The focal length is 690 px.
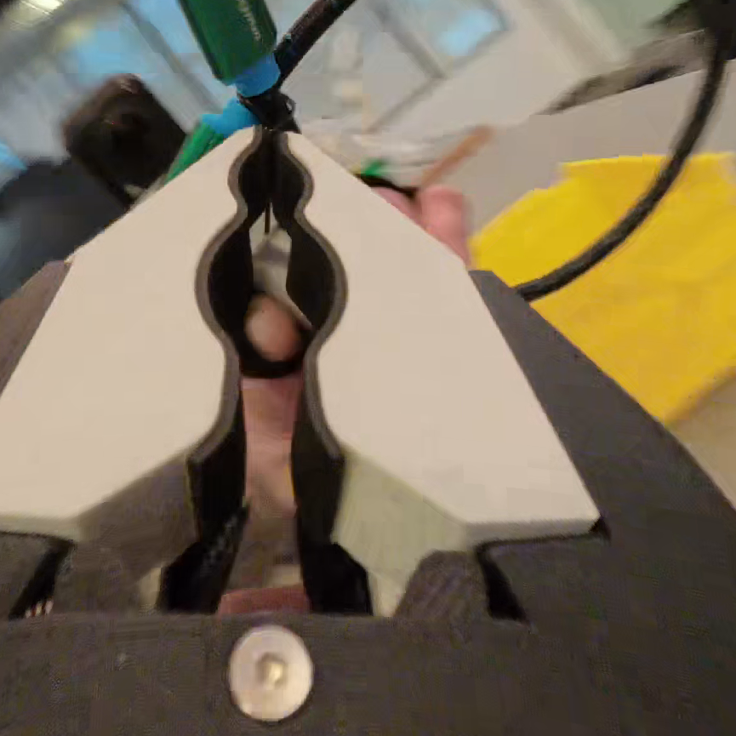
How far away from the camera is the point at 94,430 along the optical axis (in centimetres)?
7.2

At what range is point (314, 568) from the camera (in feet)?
0.837

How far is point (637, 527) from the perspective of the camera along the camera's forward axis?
73 mm

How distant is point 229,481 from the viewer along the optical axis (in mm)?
80

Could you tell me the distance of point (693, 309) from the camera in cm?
41.7

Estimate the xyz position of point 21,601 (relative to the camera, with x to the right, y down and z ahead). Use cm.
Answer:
(-3.0, 1.9, 6.1)

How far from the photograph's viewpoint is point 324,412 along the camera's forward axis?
78mm

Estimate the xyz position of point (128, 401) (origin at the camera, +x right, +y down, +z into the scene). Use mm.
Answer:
(-27, 3, 75)

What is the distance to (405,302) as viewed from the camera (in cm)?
9.2

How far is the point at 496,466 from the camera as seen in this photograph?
0.249ft

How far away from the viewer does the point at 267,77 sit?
134 mm
